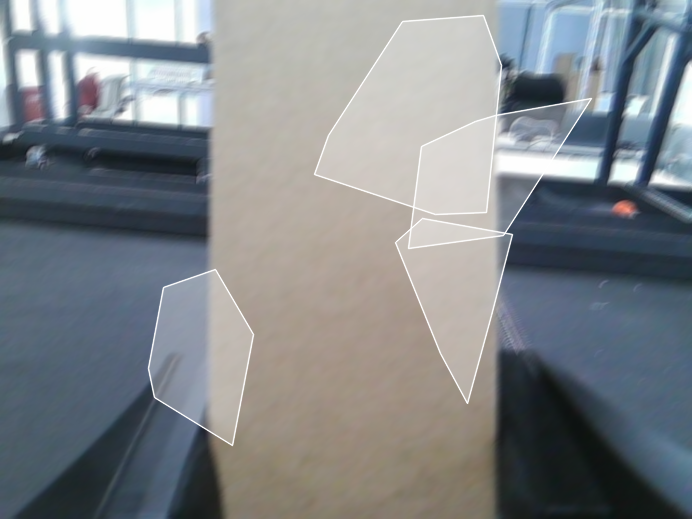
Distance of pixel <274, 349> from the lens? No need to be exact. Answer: 9cm
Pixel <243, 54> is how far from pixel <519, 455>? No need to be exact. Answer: 8cm
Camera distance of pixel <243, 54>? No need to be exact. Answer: 9cm
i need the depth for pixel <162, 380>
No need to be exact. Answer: 10cm
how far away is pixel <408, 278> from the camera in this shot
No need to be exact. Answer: 9cm
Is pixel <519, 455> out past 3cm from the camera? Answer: Yes
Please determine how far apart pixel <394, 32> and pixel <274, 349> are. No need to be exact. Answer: 6cm
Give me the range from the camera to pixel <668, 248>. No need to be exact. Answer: 97cm
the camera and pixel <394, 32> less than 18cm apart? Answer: Yes
